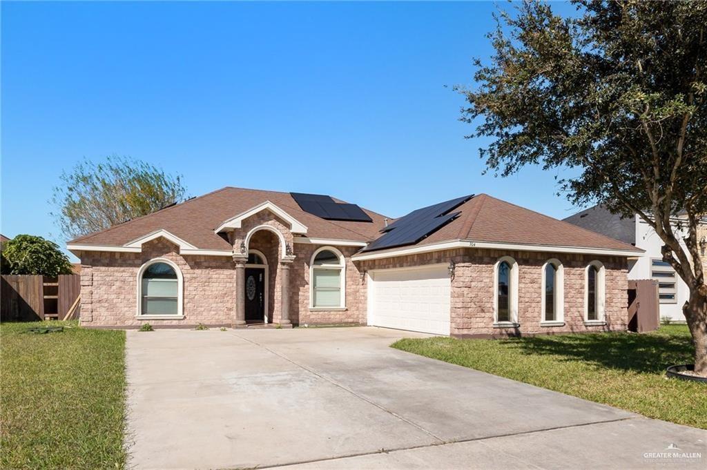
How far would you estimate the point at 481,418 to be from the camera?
7.09 meters

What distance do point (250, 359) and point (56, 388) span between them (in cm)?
414

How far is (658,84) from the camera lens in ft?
31.4

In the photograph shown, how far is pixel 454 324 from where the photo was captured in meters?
15.9

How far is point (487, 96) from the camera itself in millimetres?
11094

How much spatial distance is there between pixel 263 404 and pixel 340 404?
112 cm

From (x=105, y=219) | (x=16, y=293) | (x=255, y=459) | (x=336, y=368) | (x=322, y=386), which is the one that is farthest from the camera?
(x=105, y=219)

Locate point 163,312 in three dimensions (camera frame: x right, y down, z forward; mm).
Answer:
(-6912, 2845, 19250)

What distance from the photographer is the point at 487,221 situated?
17.6 m

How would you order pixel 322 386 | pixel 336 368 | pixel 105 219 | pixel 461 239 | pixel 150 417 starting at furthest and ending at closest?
1. pixel 105 219
2. pixel 461 239
3. pixel 336 368
4. pixel 322 386
5. pixel 150 417

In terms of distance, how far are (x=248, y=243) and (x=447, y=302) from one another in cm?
780

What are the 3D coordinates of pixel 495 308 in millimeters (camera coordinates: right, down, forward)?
(4443, 2314, 16531)

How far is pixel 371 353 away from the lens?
510 inches

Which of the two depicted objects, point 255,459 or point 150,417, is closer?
point 255,459

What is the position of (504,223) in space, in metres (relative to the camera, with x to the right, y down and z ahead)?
(5.12, -0.38, 17.92)

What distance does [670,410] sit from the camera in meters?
7.51

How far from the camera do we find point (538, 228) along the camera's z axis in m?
18.5

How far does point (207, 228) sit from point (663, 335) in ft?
55.2

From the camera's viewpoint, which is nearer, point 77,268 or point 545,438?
point 545,438

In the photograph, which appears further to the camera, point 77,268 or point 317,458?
point 77,268

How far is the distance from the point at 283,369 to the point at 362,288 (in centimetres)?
1151

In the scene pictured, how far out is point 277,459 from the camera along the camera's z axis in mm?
5434

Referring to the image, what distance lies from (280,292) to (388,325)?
14.4ft
